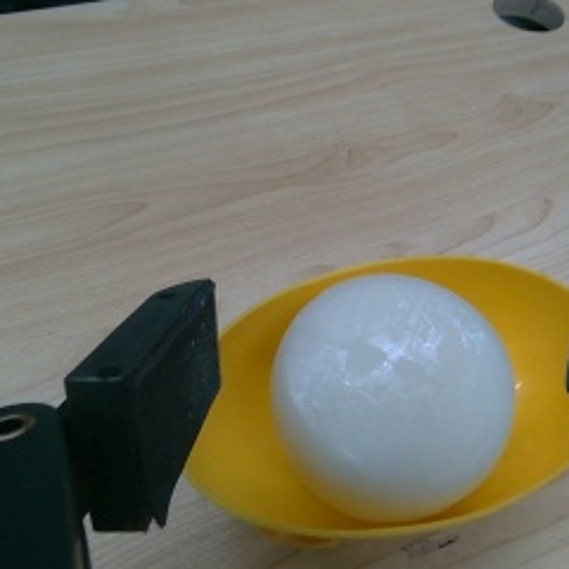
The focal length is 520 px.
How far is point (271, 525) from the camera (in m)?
0.120
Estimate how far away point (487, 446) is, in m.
0.128
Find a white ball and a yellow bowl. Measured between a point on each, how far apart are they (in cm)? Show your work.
White ball: at (394, 378), depth ≈ 13.0 cm
Yellow bowl: at (240, 472), depth ≈ 14.1 cm
Offset in the image plane ≈ 5.0 cm
Depth offset = 14.1 − 13.0 = 1.1 cm
Total distance = √(offset in the image plane² + depth offset²) = √(5.0² + 1.1²) = 5.1 cm
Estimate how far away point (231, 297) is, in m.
0.214
